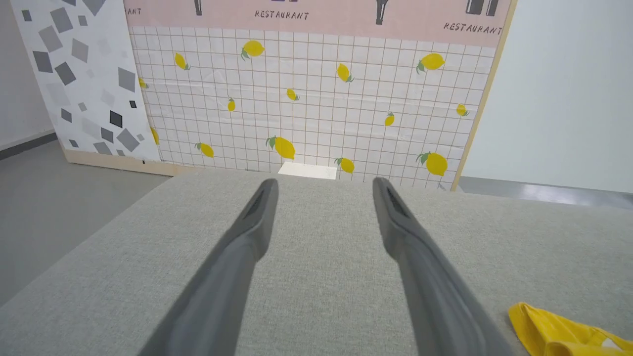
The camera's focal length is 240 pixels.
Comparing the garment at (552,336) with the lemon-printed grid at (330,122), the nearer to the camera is the garment.
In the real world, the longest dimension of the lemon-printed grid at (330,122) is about 48.7 in.
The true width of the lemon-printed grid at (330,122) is 18.0 in.
